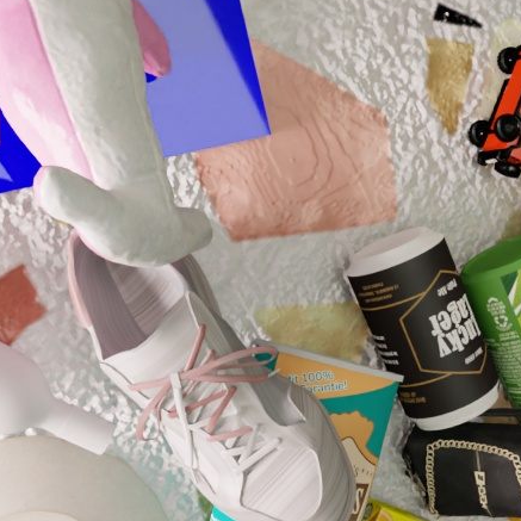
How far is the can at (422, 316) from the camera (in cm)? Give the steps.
Edges: (387, 236), (461, 423)
Physical size ≈ 13.9 cm
Size in pixels = sqrt((461 - 387)^2 + (423 - 236)^2) = 201 px
Focal length ≈ 1090 px
Depth = focal length * physical size / size in pixels = 1090 * 13.9 / 201 = 75.4 cm
